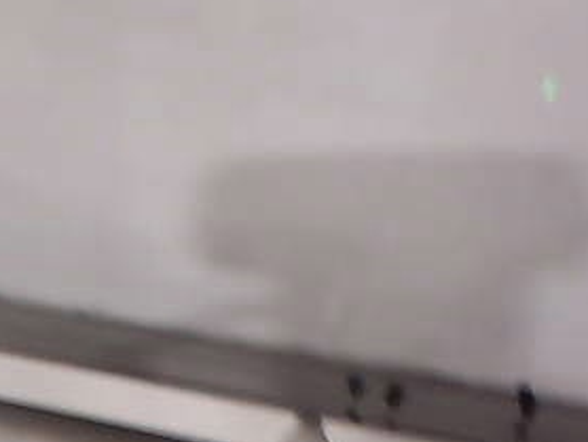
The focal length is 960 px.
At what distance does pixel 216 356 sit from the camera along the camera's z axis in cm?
24.0

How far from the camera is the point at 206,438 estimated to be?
0.24 m

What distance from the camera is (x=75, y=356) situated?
242 mm

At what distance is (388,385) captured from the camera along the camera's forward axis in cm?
23.7

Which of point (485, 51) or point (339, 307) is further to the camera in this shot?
point (339, 307)

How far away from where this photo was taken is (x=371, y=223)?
21.5cm

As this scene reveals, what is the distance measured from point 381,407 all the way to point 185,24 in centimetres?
10.4

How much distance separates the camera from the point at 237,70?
0.20 m

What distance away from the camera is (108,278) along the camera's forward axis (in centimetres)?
23.5

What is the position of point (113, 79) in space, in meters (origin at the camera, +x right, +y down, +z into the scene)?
(-0.039, -0.031, 0.206)

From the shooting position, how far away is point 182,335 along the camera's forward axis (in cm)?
24.1

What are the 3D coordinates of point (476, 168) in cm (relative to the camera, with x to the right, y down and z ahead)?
(3.7, -1.1, 20.5)

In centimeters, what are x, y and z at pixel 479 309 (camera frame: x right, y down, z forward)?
(4.1, 2.0, 22.3)

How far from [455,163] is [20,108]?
0.318 feet

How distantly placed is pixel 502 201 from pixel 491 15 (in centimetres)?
4.1

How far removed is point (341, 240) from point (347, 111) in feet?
0.10

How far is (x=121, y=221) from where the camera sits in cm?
22.6

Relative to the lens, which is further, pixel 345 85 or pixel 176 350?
pixel 176 350

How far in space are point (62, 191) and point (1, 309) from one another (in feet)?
0.14

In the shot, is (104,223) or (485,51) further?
(104,223)

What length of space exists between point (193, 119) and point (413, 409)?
0.289 ft
